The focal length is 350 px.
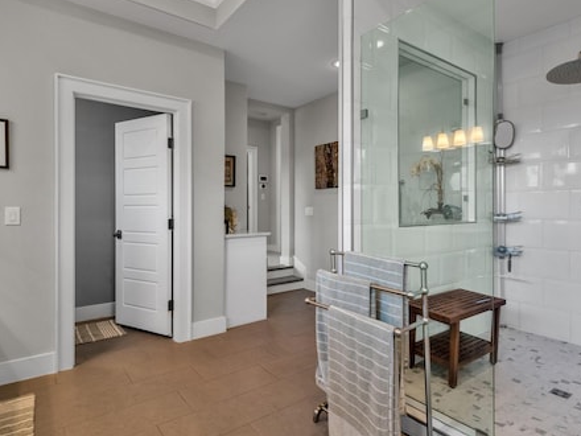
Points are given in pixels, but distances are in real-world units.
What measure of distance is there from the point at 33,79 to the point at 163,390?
2283 millimetres

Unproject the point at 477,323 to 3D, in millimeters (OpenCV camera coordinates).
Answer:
(1189, 665, 2162)

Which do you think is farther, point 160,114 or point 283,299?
point 283,299

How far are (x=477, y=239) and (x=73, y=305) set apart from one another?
2795mm

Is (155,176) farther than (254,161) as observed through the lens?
No

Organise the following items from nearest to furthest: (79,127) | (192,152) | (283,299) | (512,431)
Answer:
(512,431)
(192,152)
(79,127)
(283,299)

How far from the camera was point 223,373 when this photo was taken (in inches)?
101

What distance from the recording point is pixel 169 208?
323 cm

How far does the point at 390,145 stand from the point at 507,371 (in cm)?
174

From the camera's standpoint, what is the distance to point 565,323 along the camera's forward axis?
2831 millimetres

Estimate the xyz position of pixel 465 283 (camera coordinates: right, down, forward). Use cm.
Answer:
(101, 38, 197)

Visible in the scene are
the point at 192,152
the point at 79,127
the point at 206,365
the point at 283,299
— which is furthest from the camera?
the point at 283,299

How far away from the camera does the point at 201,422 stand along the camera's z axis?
1988 millimetres

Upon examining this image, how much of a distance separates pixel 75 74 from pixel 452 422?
10.7ft

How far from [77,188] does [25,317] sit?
1678 mm

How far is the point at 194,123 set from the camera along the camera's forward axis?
3.21 meters

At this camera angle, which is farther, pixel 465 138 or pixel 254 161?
pixel 254 161

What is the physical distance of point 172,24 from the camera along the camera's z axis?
2.89 metres

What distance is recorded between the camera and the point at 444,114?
2057 millimetres

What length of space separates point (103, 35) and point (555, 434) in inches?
151

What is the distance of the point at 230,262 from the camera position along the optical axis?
11.6 ft

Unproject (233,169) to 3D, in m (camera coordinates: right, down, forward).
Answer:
(-0.69, -0.59, 4.35)

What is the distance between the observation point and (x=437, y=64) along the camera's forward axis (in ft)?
6.87
